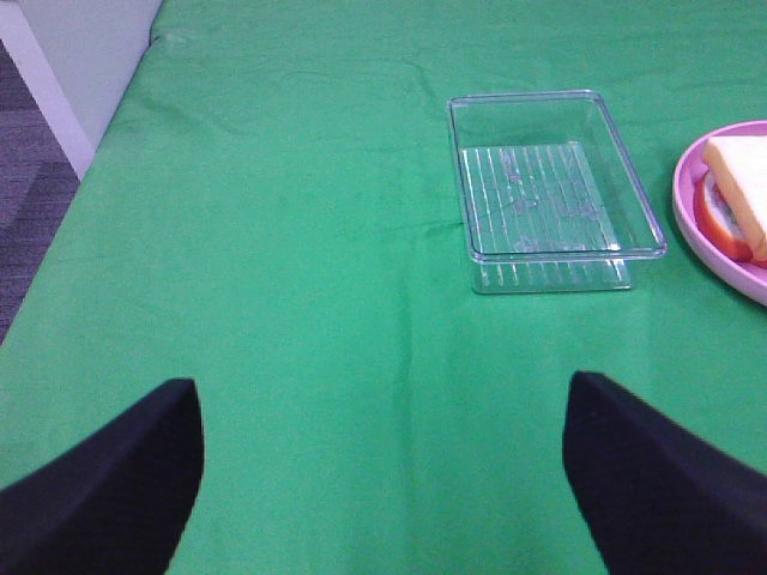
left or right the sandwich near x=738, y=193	right
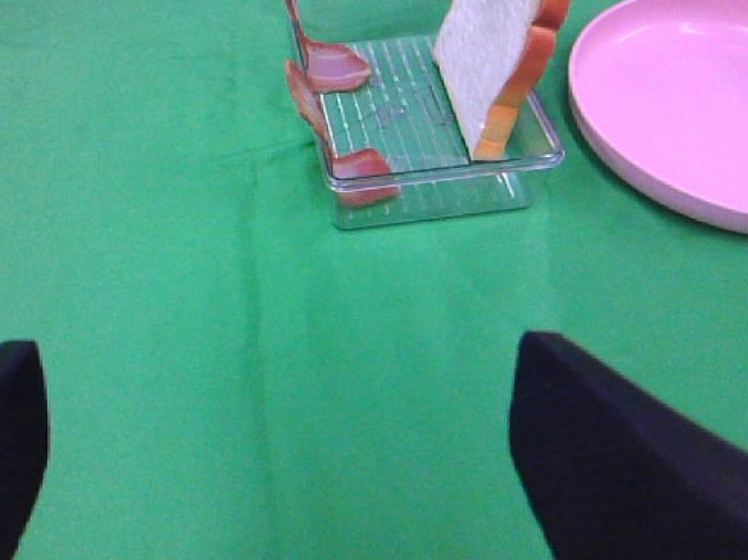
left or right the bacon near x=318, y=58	right
